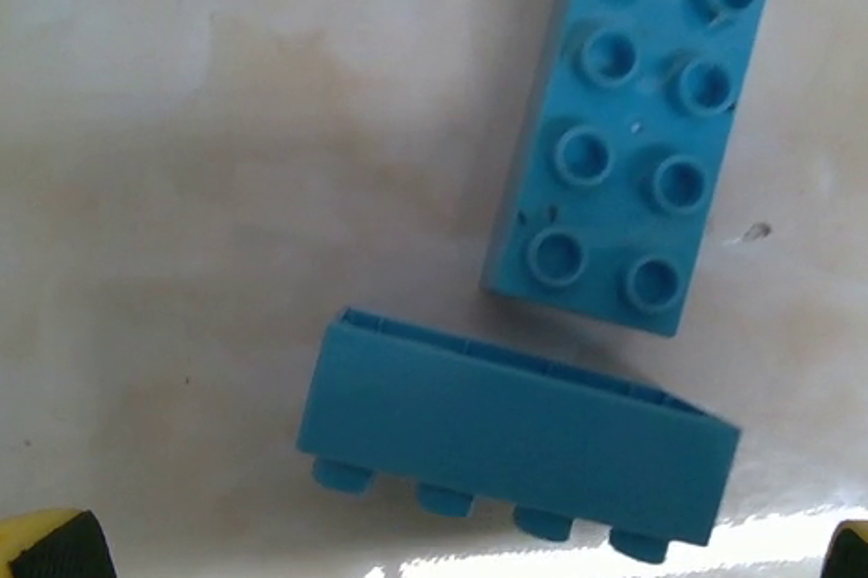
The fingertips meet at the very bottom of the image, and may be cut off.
To face the blue lego located at (466, 418) head-on, the hand should translate 0 mm right and 10 mm up.
Looking down the gripper's axis, the fingertips are behind the blue lego located at (466, 418) by 16 mm.
